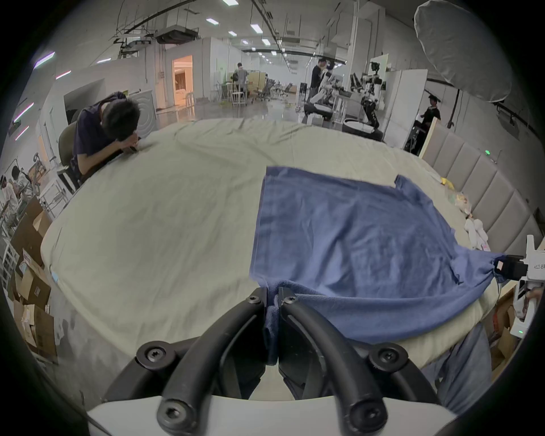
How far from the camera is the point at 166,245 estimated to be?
0.246 meters

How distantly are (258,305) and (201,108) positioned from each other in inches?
236.86

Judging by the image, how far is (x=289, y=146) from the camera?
579 mm

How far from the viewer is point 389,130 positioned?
2.456 meters

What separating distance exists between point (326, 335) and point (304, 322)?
0.045ft

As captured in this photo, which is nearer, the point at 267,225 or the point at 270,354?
the point at 270,354

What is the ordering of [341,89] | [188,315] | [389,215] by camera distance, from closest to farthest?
[188,315]
[389,215]
[341,89]

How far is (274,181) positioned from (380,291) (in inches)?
13.04

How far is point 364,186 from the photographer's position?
418 mm

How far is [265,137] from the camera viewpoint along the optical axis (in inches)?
24.99

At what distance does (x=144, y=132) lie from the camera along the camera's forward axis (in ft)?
5.403

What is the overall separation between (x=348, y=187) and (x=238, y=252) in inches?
13.28

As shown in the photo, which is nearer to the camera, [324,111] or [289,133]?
[289,133]

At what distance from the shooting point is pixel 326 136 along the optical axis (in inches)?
29.22

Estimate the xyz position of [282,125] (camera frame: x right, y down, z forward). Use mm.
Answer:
(56, -530, 819)

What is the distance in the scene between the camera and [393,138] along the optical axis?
230.1 centimetres

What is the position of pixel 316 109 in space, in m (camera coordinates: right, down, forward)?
(1.022, -2.516, 3.107)

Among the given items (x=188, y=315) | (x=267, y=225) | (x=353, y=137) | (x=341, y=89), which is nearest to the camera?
(x=188, y=315)

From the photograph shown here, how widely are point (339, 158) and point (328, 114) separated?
363.2 centimetres

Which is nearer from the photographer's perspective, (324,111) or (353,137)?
(353,137)

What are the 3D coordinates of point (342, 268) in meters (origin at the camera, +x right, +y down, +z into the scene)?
(0.116, 0.083, 0.245)

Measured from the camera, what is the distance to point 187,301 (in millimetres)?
188

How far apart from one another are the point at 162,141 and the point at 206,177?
499 mm
